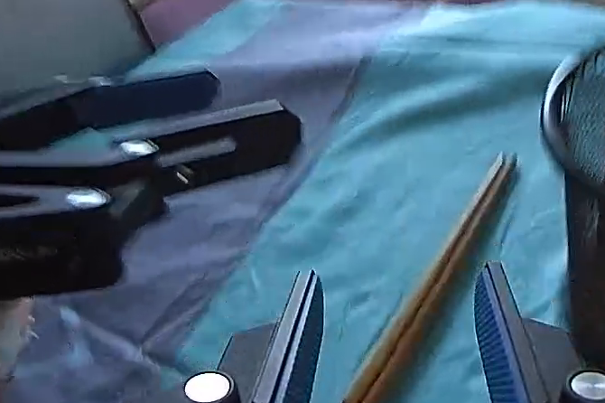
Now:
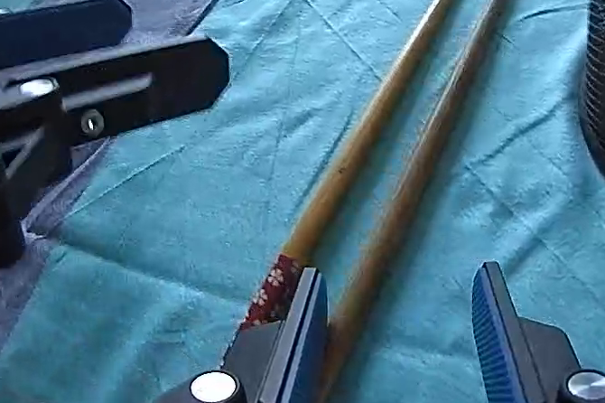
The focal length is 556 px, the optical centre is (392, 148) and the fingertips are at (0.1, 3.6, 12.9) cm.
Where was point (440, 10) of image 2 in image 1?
[472, 212]
